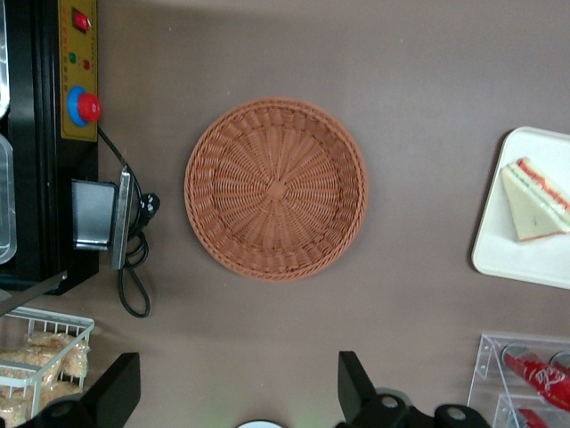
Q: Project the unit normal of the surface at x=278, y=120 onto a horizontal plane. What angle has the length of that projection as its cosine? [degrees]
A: About 47 degrees.
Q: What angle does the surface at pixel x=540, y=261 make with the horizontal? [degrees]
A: About 1 degree.
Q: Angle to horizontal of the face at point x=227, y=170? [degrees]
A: About 3 degrees.
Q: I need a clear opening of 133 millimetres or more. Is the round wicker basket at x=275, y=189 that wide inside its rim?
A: Yes.
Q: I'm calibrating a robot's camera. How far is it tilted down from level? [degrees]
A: About 81 degrees.
